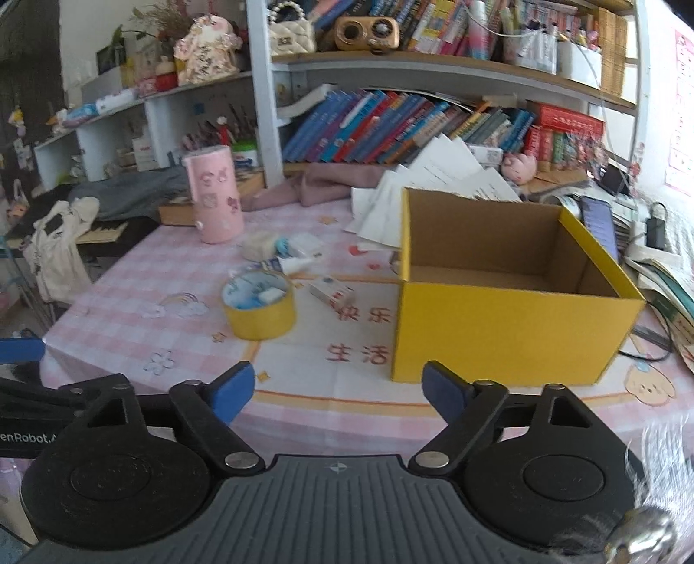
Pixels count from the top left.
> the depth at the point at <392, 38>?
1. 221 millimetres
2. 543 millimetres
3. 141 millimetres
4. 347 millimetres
2
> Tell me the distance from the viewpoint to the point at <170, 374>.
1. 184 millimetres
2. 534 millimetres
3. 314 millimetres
3
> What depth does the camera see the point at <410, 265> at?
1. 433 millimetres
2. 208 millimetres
1
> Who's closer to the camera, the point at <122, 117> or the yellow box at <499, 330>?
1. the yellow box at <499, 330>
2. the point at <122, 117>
1
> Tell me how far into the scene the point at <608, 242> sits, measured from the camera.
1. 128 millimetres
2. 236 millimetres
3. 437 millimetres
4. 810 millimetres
3
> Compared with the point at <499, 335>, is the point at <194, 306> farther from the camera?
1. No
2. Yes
2
